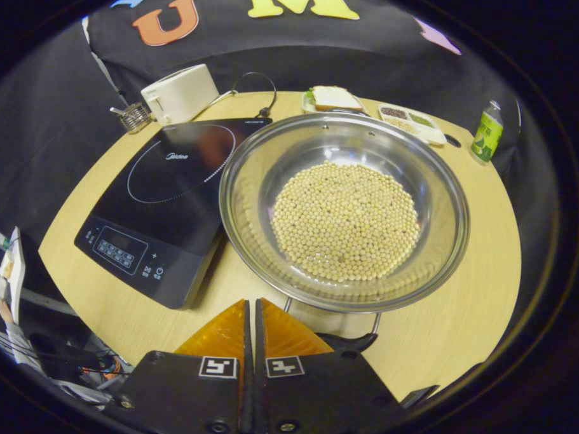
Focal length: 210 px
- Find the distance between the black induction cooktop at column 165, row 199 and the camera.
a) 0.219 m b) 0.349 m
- a
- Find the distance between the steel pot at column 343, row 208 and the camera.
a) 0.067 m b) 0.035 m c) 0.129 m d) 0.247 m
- d
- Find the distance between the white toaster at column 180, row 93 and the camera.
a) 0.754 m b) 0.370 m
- b
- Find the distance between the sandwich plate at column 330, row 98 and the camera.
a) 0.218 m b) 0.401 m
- b
